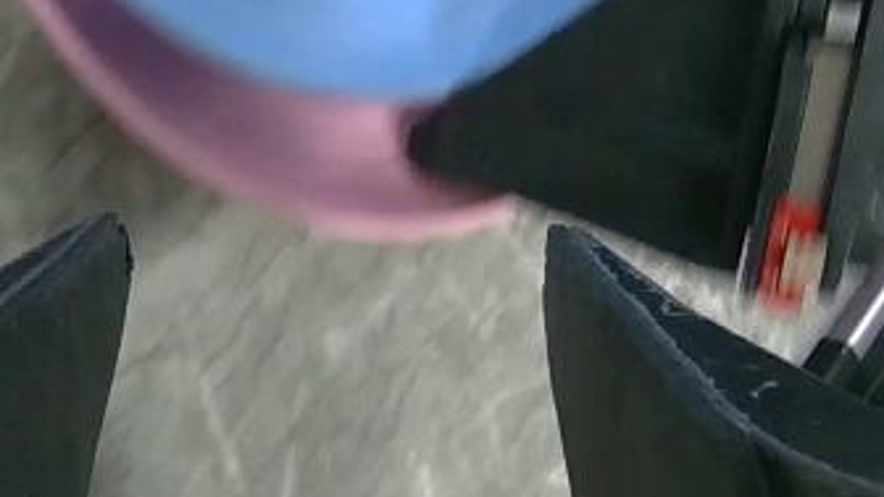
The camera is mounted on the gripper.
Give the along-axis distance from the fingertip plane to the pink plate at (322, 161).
The pink plate at (322, 161) is 0.059 m ahead.

